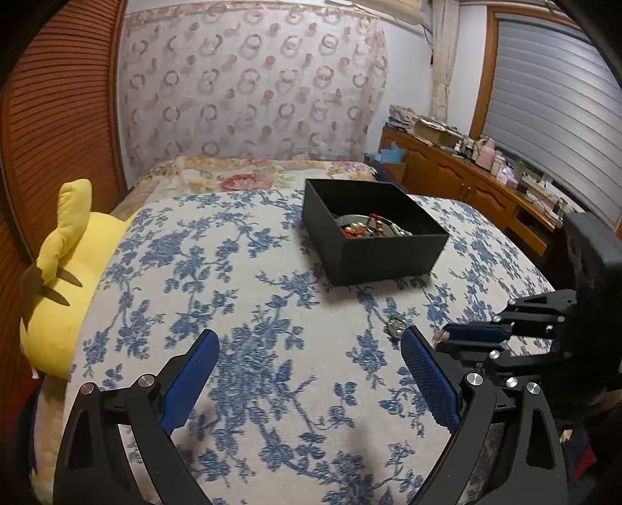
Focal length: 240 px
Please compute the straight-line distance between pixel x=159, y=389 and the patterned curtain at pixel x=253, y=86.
2102 millimetres
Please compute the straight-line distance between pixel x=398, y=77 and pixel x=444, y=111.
557 millimetres
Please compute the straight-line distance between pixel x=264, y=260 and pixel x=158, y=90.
2067 millimetres
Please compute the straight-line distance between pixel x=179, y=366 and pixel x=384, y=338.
159 millimetres
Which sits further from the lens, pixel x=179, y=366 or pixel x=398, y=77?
pixel x=398, y=77
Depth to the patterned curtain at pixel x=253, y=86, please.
1494 millimetres
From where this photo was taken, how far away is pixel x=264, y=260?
243 millimetres
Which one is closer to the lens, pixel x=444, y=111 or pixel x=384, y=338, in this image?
pixel x=384, y=338
